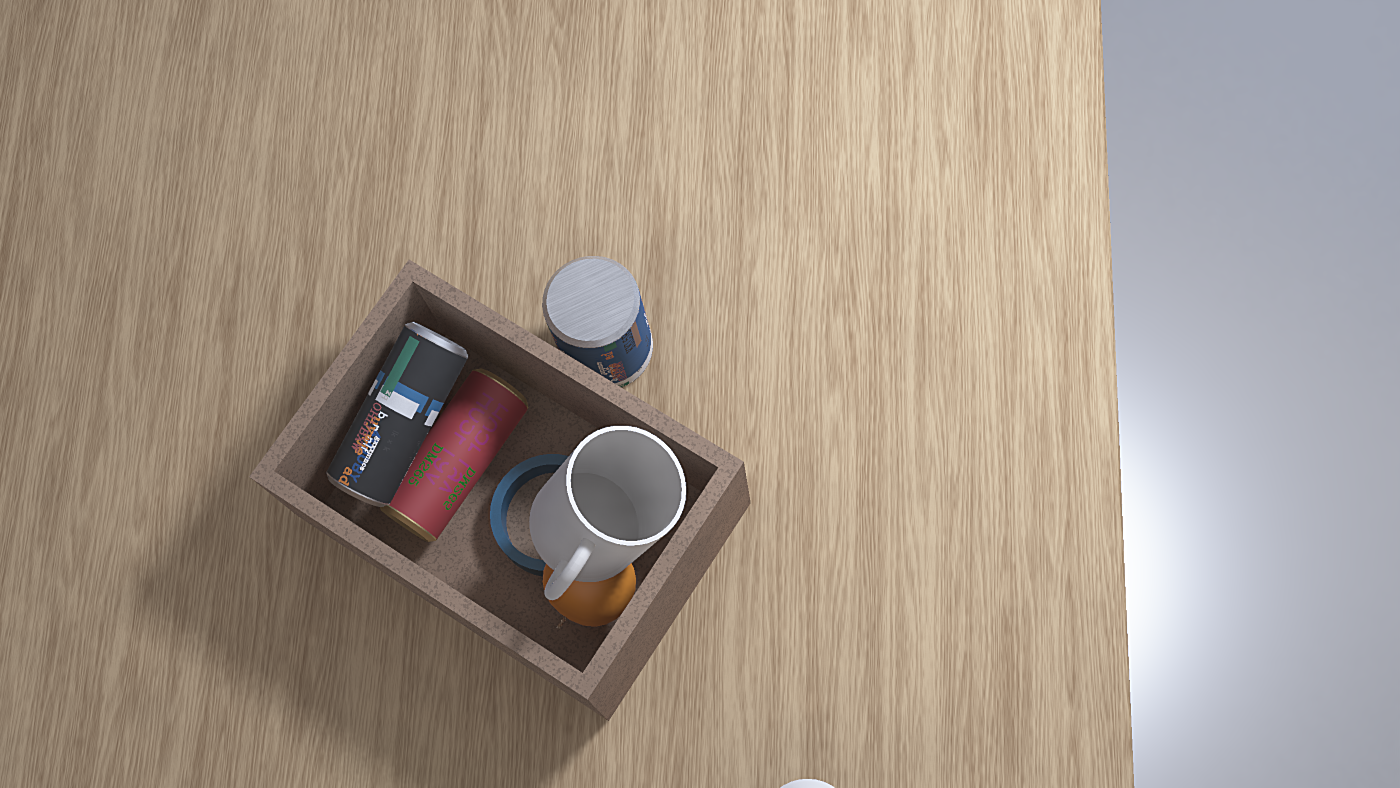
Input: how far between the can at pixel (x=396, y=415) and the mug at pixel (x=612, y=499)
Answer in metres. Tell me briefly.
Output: 0.17 metres or so.
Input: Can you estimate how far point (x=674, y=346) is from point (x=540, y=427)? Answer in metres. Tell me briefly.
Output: Estimated: 0.13 metres.
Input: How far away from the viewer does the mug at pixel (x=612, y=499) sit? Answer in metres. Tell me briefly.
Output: Roughly 1.24 metres.
